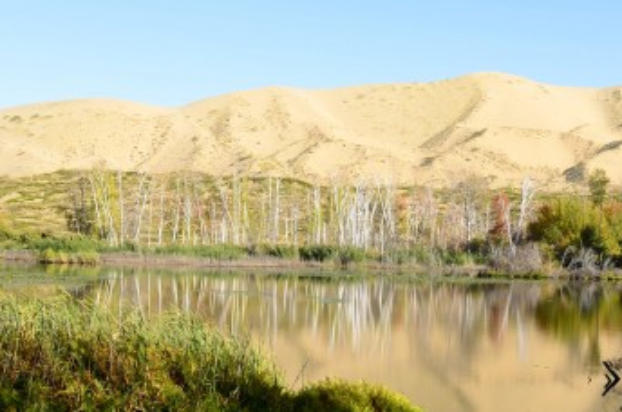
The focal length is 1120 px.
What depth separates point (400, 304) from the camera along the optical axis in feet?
128

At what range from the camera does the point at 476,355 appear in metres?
25.0

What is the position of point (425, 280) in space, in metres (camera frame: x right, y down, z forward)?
(5.70, 3.73, 55.32)

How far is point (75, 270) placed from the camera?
5273cm

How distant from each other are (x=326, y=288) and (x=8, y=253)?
2296 cm

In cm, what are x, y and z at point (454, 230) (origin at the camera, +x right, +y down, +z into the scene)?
(981, 165, 7596)

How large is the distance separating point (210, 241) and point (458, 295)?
119 ft

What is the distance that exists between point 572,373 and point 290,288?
24.3 m

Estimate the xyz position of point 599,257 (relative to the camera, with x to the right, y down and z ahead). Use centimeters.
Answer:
(1676, 295, 6380)

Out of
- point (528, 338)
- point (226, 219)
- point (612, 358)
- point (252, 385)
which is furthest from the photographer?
point (226, 219)

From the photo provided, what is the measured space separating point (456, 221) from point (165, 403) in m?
64.9

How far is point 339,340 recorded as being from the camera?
27029 mm

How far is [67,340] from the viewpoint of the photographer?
45.9 feet

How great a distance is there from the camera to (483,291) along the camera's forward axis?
4751cm

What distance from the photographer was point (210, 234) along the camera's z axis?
8026 centimetres

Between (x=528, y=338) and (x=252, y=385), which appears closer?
(x=252, y=385)

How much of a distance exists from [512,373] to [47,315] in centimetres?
1079

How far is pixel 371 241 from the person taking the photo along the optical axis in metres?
72.7

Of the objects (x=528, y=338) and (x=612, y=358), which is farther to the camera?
(x=528, y=338)

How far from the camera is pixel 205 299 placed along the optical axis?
37.5m

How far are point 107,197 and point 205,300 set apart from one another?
1553 inches

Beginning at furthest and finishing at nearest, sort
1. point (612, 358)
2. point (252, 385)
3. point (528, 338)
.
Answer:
1. point (528, 338)
2. point (612, 358)
3. point (252, 385)
